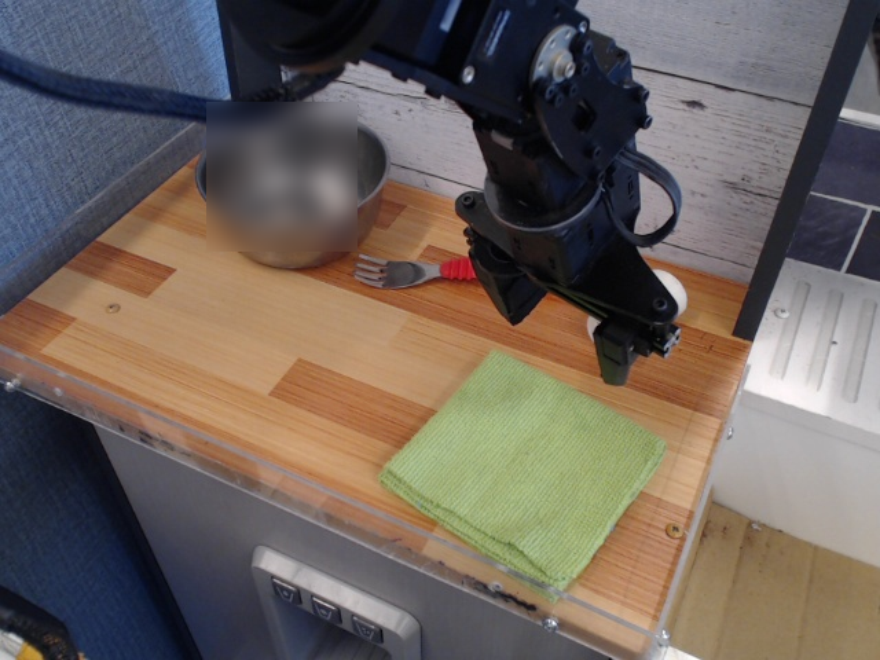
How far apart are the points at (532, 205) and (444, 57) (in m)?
0.083
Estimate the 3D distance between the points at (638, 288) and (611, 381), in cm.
6.2
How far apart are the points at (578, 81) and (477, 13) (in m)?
0.041
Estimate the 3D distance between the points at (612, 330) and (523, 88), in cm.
12.3
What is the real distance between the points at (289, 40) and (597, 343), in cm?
19.3
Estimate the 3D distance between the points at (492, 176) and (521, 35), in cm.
7.6
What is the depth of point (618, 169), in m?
0.289
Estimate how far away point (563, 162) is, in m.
0.258
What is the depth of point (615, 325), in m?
0.315
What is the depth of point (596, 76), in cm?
23.1
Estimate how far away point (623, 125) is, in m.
0.258
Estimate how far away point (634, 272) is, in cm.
30.7
